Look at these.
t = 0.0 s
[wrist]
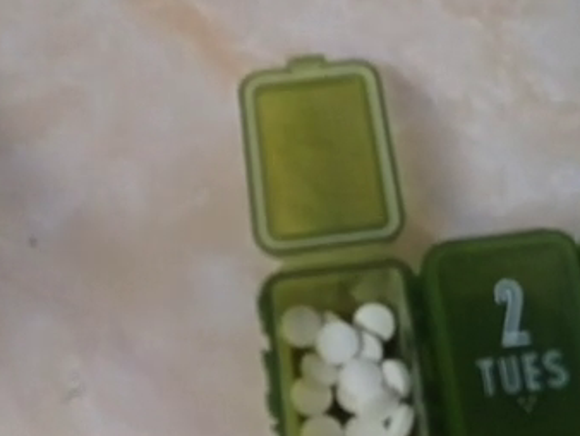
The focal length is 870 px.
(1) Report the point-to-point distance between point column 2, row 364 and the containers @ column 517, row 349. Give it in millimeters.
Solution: Estimated: 106 mm.
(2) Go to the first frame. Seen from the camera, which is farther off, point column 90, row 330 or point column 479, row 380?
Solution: Point column 90, row 330.
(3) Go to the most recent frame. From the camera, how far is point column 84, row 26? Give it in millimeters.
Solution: It's roughly 215 mm from the lens.
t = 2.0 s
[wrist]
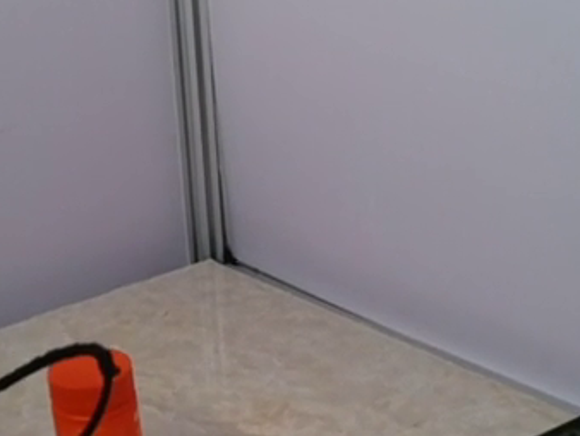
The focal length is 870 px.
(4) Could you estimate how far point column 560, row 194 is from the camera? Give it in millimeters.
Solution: Maybe 647 mm.
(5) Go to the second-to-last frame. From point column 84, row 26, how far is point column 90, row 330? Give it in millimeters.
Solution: 81 mm or so.
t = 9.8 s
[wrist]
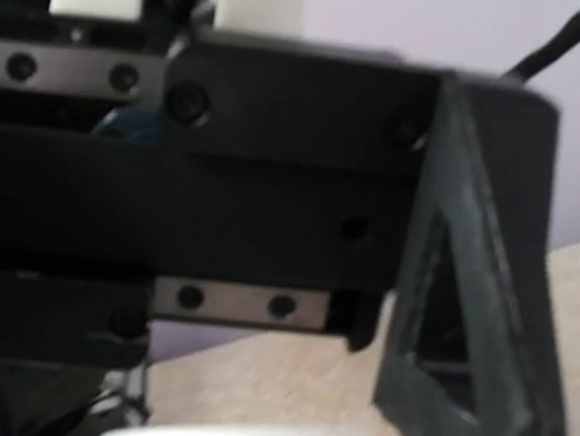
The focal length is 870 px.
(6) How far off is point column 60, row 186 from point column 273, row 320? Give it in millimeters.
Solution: Somewhere around 56 mm.
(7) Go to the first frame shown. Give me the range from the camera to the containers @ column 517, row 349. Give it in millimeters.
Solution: That's 146 mm.
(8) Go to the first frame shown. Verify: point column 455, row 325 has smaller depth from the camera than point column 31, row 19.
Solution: yes
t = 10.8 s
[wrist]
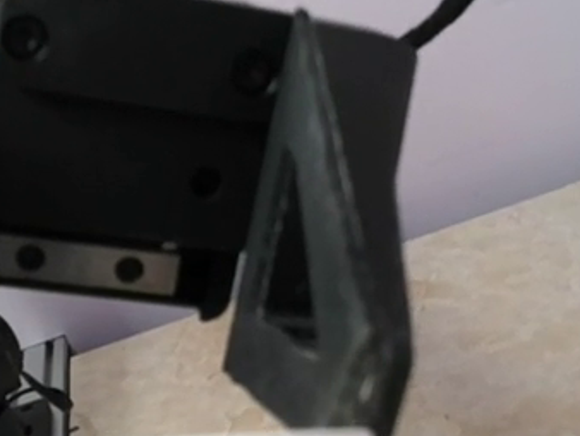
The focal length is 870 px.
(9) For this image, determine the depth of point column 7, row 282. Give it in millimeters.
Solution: Close to 169 mm.
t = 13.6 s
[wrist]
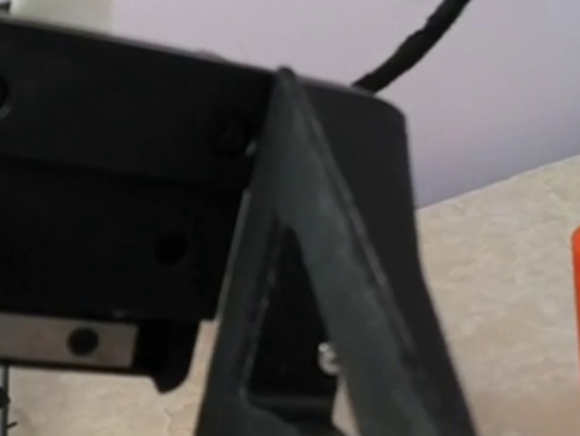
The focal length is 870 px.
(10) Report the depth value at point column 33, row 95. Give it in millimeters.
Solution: It's about 126 mm away.
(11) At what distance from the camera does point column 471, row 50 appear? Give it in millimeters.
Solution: Close to 817 mm.
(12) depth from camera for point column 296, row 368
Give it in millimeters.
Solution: I'd say 138 mm.
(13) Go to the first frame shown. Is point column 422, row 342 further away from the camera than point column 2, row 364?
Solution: no
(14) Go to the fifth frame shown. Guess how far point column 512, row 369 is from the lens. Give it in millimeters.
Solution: It's 552 mm away.
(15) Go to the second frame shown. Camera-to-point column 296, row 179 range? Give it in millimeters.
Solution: I'd estimate 890 mm.
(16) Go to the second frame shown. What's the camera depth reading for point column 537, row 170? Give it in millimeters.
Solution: It's 658 mm away.
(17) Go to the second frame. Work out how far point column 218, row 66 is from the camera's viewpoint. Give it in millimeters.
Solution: The camera is 945 mm from point column 218, row 66.
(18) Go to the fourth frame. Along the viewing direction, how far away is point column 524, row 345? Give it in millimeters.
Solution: 596 mm or so.
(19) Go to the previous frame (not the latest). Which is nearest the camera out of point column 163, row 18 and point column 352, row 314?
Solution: It's point column 352, row 314.
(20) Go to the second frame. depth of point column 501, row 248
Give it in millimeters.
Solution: 702 mm or so.
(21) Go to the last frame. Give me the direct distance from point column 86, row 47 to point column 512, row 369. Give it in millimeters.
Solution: Around 475 mm.
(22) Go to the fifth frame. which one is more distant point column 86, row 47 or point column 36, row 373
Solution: Point column 36, row 373 is the more distant one.
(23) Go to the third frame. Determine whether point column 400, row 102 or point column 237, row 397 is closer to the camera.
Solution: Point column 400, row 102 is closest.
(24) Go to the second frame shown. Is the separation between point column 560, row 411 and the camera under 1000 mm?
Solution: yes
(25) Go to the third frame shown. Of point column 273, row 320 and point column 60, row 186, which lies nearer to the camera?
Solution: point column 60, row 186
